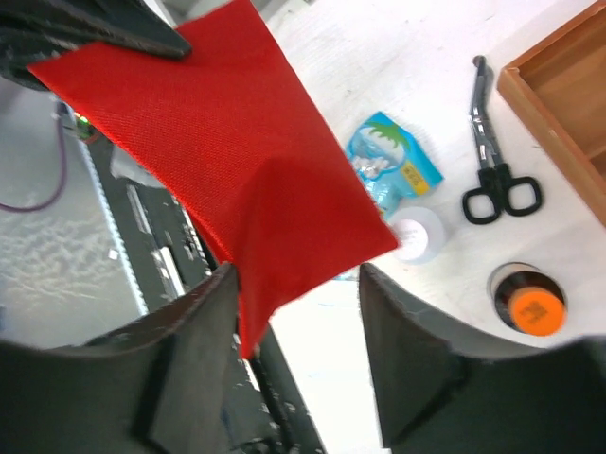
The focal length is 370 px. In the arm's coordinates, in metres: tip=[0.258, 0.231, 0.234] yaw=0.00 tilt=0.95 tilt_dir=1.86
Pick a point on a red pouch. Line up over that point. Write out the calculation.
Red pouch: at (222, 122)
Going straight down, the gripper lands at: (328, 261)
Gap right in the picture ≈ -0.041 m
Gap up in the picture ≈ 0.066 m
Picture right, in the arm's axes = (cos(yaw), sin(yaw)) = (cos(0.00), sin(0.00)) = (1.000, 0.000)
Picture up, in the arm's axes = (-sin(yaw), cos(yaw)) = (0.000, 1.000)
Move = gap right × picture right + gap up × picture up = -0.041 × (1.000, 0.000) + 0.066 × (0.000, 1.000) = (-0.041, 0.066) m
New position = tip + move = (0.258, 0.231) + (-0.041, 0.066) = (0.217, 0.297) m
Length of the move = √((-0.041)² + 0.066²) = 0.078 m
Lined up already (within 0.02 m)? 0.078 ≥ 0.02, so no
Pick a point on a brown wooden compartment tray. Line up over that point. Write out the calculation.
Brown wooden compartment tray: at (552, 85)
Going straight down, the gripper lands at: (328, 261)
Gap right in the picture ≈ 0.136 m
Gap up in the picture ≈ 0.133 m
Picture right, in the arm's axes = (cos(yaw), sin(yaw)) = (cos(0.00), sin(0.00)) = (1.000, 0.000)
Picture up, in the arm's axes = (-sin(yaw), cos(yaw)) = (0.000, 1.000)
Move = gap right × picture right + gap up × picture up = 0.136 × (1.000, 0.000) + 0.133 × (0.000, 1.000) = (0.136, 0.133) m
New position = tip + move = (0.258, 0.231) + (0.136, 0.133) = (0.394, 0.364) m
Length of the move = √(0.136² + 0.133²) = 0.190 m
Lined up already (within 0.02 m)? 0.190 ≥ 0.02, so no
